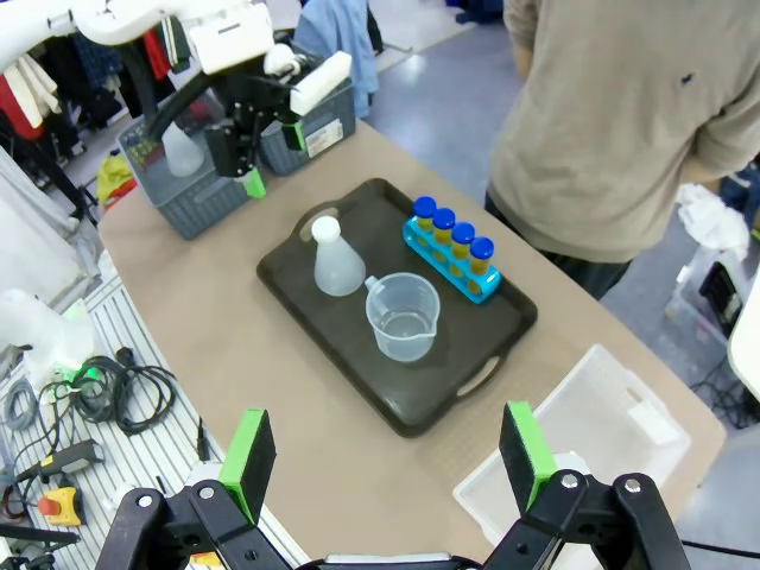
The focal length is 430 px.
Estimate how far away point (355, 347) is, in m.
0.656
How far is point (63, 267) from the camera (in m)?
1.641
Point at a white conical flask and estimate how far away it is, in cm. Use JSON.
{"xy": [339, 267], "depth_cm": 64.3}
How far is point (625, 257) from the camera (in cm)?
72.0
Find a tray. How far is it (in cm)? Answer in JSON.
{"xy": [412, 394], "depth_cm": 61.6}
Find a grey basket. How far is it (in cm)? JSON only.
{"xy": [334, 119], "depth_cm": 79.7}
